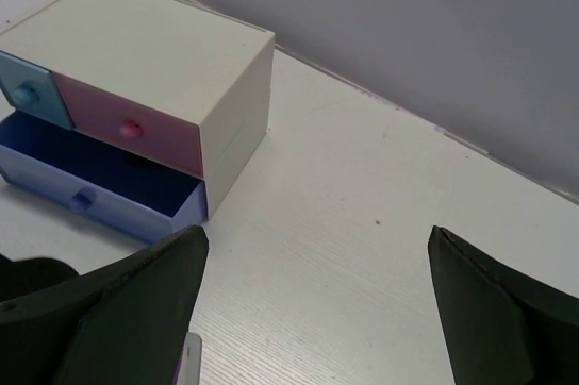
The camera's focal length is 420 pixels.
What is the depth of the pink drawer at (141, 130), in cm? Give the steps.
Actual span ≈ 14.8 cm
Edges: (63, 101), (200, 152)
Apparent span = √((200 − 63)² + (152 − 101)²) = 146 px
Depth = focal length × actual span / apparent span = 420 × 14.8 / 146 = 42.6 cm
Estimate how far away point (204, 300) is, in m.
0.44
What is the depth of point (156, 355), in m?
0.11
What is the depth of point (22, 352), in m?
0.06
